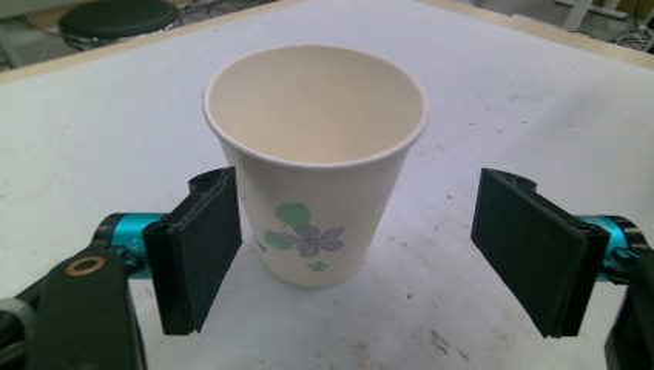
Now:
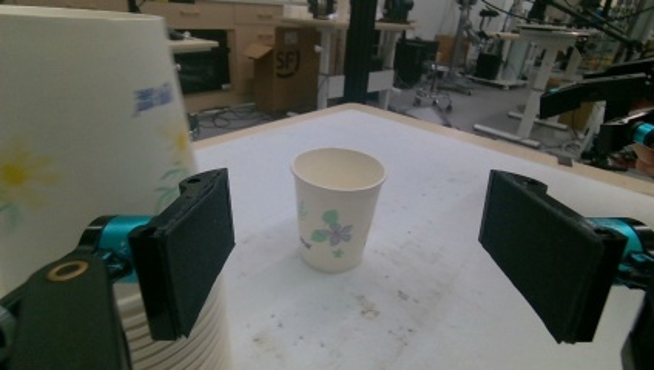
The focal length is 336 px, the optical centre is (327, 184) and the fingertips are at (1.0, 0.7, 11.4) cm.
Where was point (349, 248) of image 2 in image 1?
[339, 258]
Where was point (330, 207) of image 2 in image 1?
[292, 198]
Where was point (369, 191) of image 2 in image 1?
[382, 164]
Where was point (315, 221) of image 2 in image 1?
[265, 217]
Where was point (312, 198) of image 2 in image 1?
[251, 179]
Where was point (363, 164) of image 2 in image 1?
[377, 82]
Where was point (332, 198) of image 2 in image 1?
[296, 180]
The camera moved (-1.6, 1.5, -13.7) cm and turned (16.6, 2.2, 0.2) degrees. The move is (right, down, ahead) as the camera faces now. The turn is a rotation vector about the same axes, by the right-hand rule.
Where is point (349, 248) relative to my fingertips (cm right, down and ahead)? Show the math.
Match in image 1: (339, 258)
Lens distortion: small
Corrected for the turn = (339, 258) rotated by (-16.6, -2.2, -0.2) degrees = (327, 370)
Parallax in y = 370 - 248 = 122 px
Pixels from centre = 370 - 184 = 186 px
Depth = (focal length * move down - pixels from centre * move ahead) / parallax = (336 * 1.5 - 186 * (-13.7)) / 122 = (504 - (-2548.2)) / 122 = 3052.2 / 122 = 25.0 cm
Right of the camera = (x - centre x) * depth / focal length = (349 - 327) * 25.0 / 336 = 1.6 cm
Down from the camera = (y - centre y) * depth / focal length = (248 - 184) * 25.0 / 336 = 4.8 cm
Offset = (right, down, depth) - fingertips = (1.6, 4.8, 25.0) - (1.0, 0.7, 11.4) = (0.6, 4.1, 13.6) cm
If I closed now, would that point be between the fingertips? no
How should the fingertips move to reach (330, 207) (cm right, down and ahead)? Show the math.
Match in image 1: (292, 198)
Lens distortion: small
Corrected for the turn = (292, 198) rotated by (-16.6, -2.2, -0.2) degrees = (277, 300)
Parallax in y = 300 - 207 = 93 px
Pixels from centre = 300 - 184 = 116 px
Depth = (focal length * move down - pixels from centre * move ahead) / parallax = (336 * 1.5 - 116 * (-13.7)) / 93 = (504 - (-1589.2)) / 93 = 2093.2 / 93 = 22.5 cm
Right of the camera = (x - centre x) * depth / focal length = (330 - 327) * 22.5 / 336 = 0.2 cm
Down from the camera = (y - centre y) * depth / focal length = (207 - 184) * 22.5 / 336 = 1.5 cm
Offset = (right, down, depth) - fingertips = (0.2, 1.5, 22.5) - (1.0, 0.7, 11.4) = (-0.8, 0.8, 11.1) cm
If I closed now, would that point be between the fingertips? no
